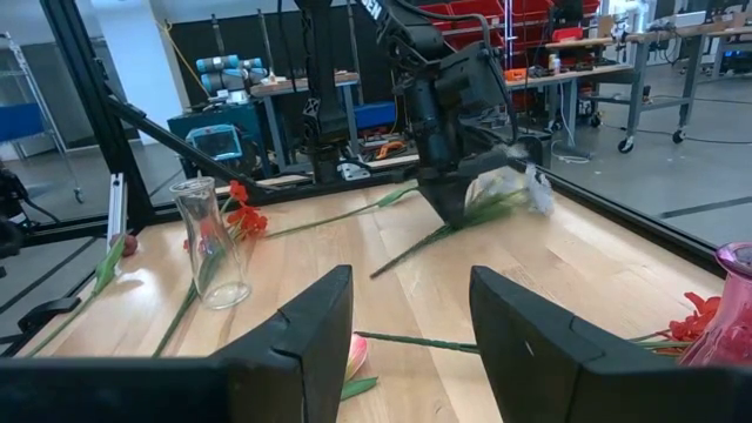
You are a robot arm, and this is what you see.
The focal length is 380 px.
**Question:** Moving the pink vase at pixel (722,347) and the leaf at pixel (356,387) only sideways so that one eclipses the other as seen from the camera, which gets eclipsed, the pink vase at pixel (722,347) or the leaf at pixel (356,387)?
**Answer:** The leaf

**Question:** Which way should I push the pink vase at pixel (722,347) to get it closer to the leaf at pixel (356,387): right or left, from the camera's view?
**Answer:** Left

**Question:** Answer true or false: the leaf at pixel (356,387) is to the right of the pink vase at pixel (722,347).
**Answer:** False

**Question:** Suppose a sound pulse were emitted from the camera. Which would it hit sooner, the leaf at pixel (356,387) or the pink vase at pixel (722,347)?
**Answer:** The pink vase

